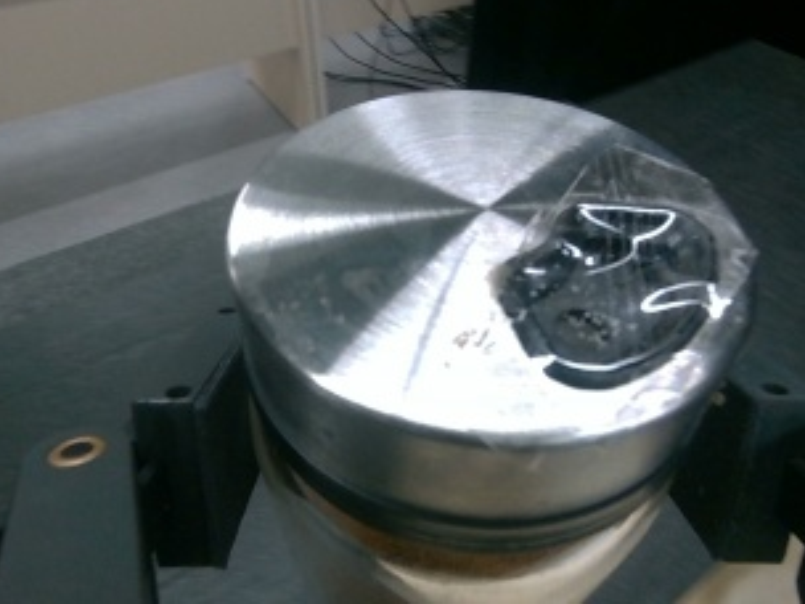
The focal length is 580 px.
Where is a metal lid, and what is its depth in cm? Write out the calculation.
Pixel: (491, 260)
Edges: (242, 307), (745, 307)
Size in pixels = 745 - 242 = 503 px
Physical size ~ 5.5 cm
Distance from the camera = focal length * physical size / size in pixels = 580 * 5.5 / 503 = 6.3 cm
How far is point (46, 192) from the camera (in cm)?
159.0
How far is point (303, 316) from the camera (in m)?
0.061
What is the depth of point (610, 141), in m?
0.081
